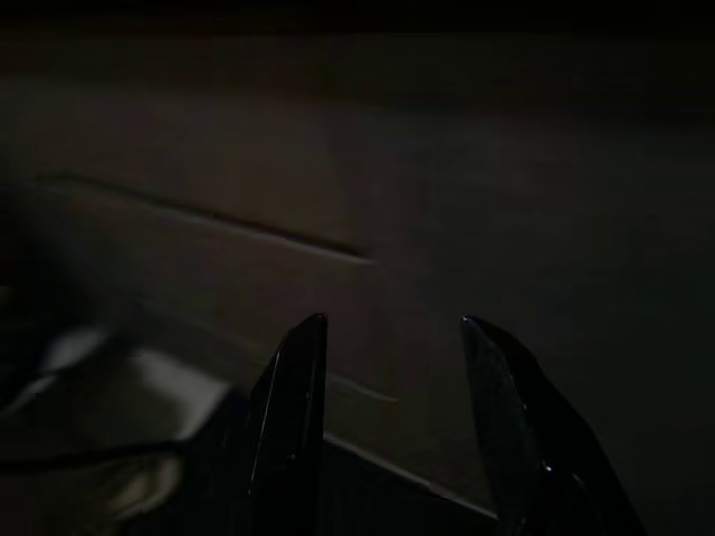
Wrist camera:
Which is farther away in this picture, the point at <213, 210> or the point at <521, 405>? the point at <213, 210>
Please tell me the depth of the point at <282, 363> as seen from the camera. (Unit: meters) 0.087 metres
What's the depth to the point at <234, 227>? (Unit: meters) 0.439 metres
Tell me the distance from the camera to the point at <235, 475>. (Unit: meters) 0.065 metres
